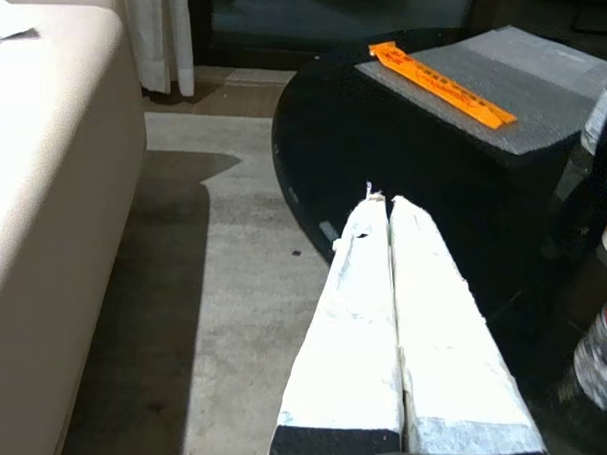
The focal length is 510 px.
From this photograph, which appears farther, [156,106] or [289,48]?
[289,48]

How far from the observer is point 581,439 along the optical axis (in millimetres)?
332

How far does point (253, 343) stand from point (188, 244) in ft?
0.993

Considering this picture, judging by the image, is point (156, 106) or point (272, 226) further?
point (156, 106)

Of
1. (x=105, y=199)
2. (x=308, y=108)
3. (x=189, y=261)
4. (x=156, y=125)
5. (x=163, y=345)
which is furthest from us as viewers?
(x=156, y=125)

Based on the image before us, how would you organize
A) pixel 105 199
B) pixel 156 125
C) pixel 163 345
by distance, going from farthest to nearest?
pixel 156 125
pixel 163 345
pixel 105 199

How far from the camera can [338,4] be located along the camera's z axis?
169.9cm

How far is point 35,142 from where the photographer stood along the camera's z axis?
0.570m

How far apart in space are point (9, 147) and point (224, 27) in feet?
4.270

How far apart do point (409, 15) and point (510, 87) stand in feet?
3.531

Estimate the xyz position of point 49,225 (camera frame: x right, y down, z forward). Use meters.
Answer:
(-0.265, -0.002, 0.545)

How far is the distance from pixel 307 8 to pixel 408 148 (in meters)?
1.253

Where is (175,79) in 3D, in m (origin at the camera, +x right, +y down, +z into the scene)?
(-0.401, -0.465, 1.629)

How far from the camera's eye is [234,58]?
5.854 ft

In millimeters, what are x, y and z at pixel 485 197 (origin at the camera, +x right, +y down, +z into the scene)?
(206, -34, 557)

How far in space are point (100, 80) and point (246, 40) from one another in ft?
3.669

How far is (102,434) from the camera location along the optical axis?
2.517ft

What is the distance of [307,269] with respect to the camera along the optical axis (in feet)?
3.508

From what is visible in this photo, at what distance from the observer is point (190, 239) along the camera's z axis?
43.84 inches

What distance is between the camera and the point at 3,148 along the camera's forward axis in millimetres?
554

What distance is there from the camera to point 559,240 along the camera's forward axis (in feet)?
1.668

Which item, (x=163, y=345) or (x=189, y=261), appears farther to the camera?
(x=189, y=261)

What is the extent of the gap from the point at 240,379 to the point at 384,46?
600 mm
